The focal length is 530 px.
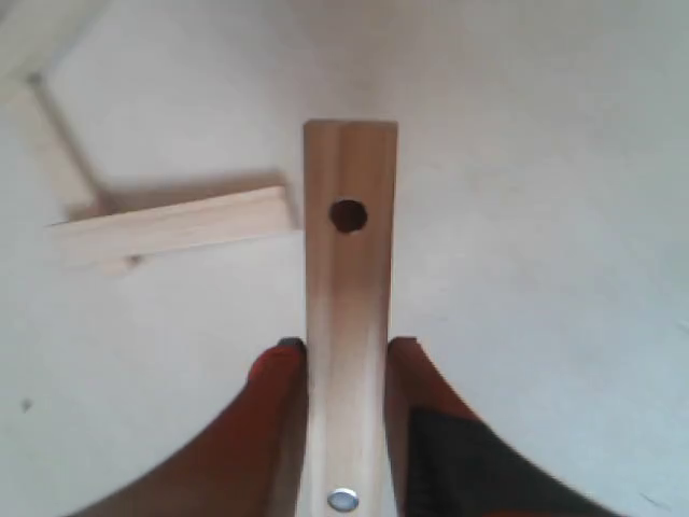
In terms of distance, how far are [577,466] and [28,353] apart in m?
0.264

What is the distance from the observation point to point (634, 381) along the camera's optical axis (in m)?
0.169

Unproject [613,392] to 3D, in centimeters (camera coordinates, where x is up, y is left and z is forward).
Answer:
(-5.1, -8.7, 17.2)

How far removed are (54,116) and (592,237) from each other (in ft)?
0.700

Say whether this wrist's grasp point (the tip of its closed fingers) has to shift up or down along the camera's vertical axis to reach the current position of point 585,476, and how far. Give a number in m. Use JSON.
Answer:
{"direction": "down", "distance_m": 0.051}

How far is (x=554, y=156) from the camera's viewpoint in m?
0.160

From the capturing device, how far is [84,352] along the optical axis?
0.264 meters

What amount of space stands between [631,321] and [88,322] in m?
0.231

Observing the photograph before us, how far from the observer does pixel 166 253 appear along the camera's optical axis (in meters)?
0.228

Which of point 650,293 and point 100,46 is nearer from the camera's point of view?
point 650,293

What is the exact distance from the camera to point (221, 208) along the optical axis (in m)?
0.209

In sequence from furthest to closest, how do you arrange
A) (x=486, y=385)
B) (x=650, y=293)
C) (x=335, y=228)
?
(x=486, y=385) → (x=650, y=293) → (x=335, y=228)

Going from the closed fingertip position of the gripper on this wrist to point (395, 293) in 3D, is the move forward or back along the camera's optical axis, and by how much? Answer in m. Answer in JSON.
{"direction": "forward", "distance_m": 0.072}

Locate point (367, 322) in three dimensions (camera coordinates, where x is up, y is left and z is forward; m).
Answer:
(-0.017, -0.005, 0.101)

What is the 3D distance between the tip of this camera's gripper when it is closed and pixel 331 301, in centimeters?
2.8

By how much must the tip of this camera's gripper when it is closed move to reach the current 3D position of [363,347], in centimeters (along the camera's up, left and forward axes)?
(1.0, -0.2, -1.6)

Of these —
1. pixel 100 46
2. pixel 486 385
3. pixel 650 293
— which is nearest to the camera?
pixel 650 293

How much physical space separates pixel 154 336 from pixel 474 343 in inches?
5.68

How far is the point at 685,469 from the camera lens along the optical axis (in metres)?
0.169

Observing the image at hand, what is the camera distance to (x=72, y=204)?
0.236 meters

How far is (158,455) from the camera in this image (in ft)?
0.860

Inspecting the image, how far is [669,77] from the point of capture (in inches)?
5.68

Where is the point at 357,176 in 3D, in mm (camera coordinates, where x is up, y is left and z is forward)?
(10, -3, 93)

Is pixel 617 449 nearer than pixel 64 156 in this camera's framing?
Yes

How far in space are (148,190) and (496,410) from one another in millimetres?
161

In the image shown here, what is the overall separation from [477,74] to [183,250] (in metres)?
0.136

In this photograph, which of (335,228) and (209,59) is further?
(209,59)
